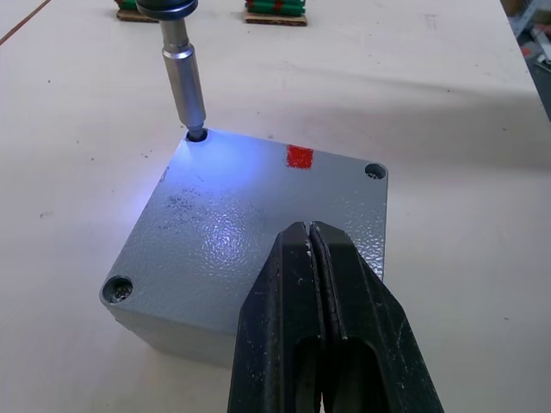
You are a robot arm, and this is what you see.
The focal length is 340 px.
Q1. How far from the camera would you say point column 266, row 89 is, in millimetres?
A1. roughly 223 millimetres

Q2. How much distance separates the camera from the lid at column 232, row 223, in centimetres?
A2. roughly 10.5 centimetres

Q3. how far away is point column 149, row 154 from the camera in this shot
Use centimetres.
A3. roughly 18.3 centimetres

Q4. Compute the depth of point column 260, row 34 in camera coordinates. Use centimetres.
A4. roughly 25.9 centimetres

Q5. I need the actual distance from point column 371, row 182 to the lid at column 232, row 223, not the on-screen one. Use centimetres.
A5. roughly 5.1 centimetres

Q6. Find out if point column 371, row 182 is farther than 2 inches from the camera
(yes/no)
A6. yes

